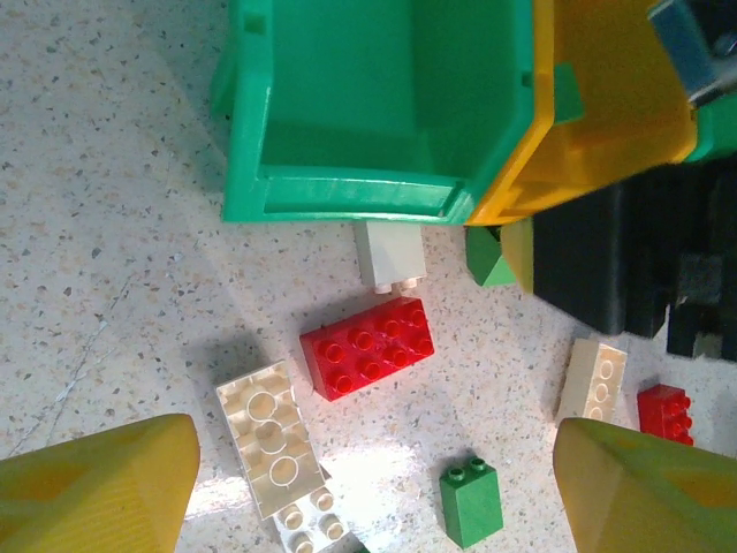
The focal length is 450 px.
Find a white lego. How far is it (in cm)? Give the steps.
Pixel: (594, 371)
Edge pixels: (566, 380), (617, 392)
Apparent span = √((617 - 566)² + (392 - 380)²) = 52 px
True span ≈ 3.7 cm
Distance from the camera = focal length · true span / apparent span = 450 · 3.7 / 52 = 32.0 cm
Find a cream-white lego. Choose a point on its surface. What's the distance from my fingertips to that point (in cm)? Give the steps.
Where the fingertips would meet: pixel (374, 440), depth ≈ 9.3 cm
Cream-white lego: pixel (261, 411), depth ≈ 19.5 cm
Ahead = object depth - fingertip depth = 19.5 - 9.3 = 10.2 cm
Right of the fingertips ≈ -4.8 cm
Down from the fingertips ≈ 2.5 cm
Distance = √(ahead² + right² + down²) = √(10.2² + (-4.8)² + 2.5²) = 11.5 cm
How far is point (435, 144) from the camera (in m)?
0.235
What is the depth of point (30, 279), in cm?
17.5
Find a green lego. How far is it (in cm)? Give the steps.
Pixel: (469, 489)
Edge pixels: (443, 506), (500, 498)
Apparent span = √((500 - 443)² + (506 - 498)²) = 58 px
True span ≈ 3.5 cm
Distance from the camera = focal length · true span / apparent span = 450 · 3.5 / 58 = 27.2 cm
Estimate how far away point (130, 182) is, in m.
0.190
